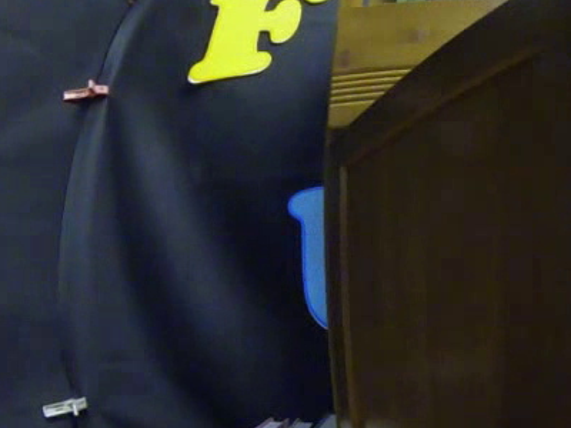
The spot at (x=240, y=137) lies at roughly 894 mm from the camera.
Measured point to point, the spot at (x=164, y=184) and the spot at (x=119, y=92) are 292 mm apart.
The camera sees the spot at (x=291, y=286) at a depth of 823 mm.
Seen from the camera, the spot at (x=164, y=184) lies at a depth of 909 mm.
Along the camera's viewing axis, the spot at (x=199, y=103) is 931 mm out.
